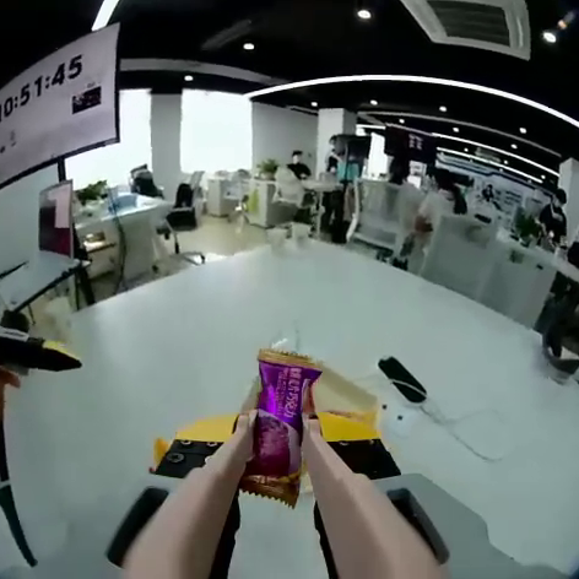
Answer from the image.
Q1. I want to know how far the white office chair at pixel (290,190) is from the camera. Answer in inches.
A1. 129.1

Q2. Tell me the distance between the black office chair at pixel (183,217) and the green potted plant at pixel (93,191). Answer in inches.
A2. 42.7

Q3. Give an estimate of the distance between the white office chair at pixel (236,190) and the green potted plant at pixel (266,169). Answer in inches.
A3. 28.1

